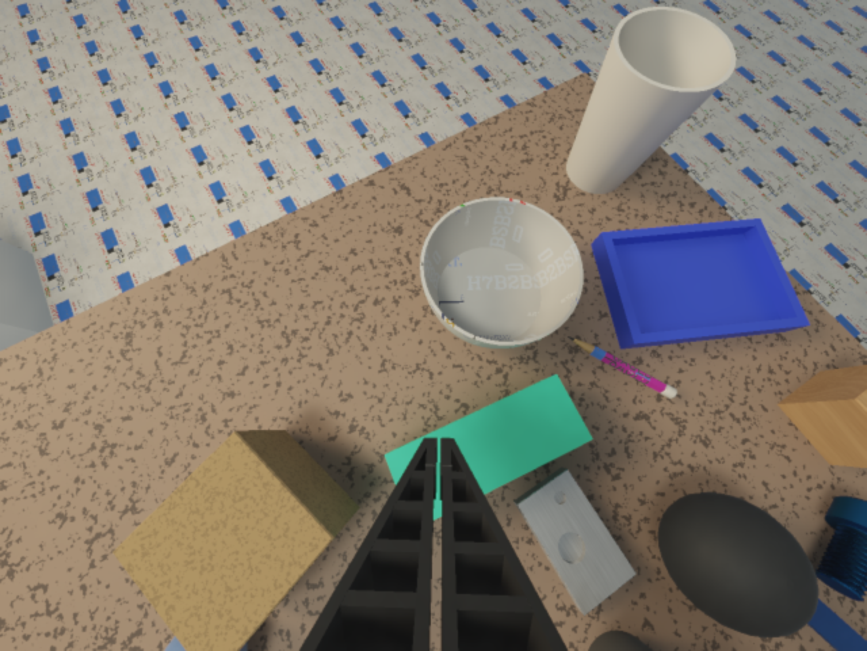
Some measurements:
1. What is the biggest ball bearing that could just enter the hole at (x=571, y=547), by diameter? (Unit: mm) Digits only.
17
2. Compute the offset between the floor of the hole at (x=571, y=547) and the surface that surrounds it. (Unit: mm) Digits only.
4
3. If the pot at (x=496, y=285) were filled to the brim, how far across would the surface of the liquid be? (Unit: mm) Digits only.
105
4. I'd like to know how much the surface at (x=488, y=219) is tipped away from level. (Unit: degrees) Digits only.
79
